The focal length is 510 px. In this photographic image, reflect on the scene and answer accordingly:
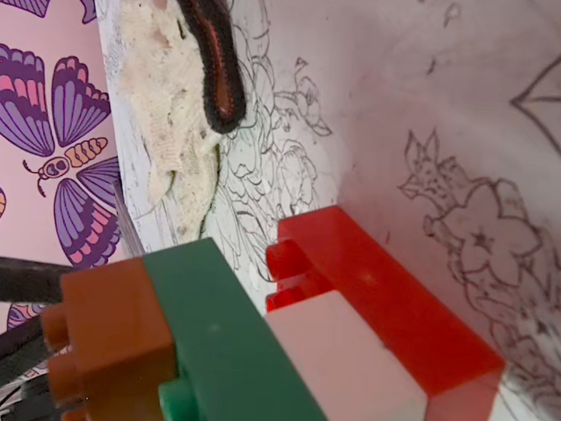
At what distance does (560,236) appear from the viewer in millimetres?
85

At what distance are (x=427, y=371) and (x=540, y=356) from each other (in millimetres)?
20

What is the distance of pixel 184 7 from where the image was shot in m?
0.198

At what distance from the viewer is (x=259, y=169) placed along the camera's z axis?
0.198 m

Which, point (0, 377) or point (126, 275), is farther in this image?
point (0, 377)

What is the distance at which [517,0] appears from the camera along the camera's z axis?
83mm

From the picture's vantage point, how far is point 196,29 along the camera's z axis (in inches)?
7.80

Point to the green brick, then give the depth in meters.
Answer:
(245, 396), 0.093 meters

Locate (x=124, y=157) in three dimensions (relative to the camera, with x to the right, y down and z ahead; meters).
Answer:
(-0.166, -0.052, 0.538)

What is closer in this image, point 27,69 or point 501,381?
point 501,381

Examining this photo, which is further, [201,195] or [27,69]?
[27,69]

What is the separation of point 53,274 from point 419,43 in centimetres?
10.6

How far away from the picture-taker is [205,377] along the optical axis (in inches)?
3.80

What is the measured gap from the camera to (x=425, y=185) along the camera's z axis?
112 millimetres

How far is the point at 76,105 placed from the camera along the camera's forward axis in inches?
24.08

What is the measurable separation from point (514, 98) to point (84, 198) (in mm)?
657

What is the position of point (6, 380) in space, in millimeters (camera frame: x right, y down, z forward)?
(-78, 45, 143)
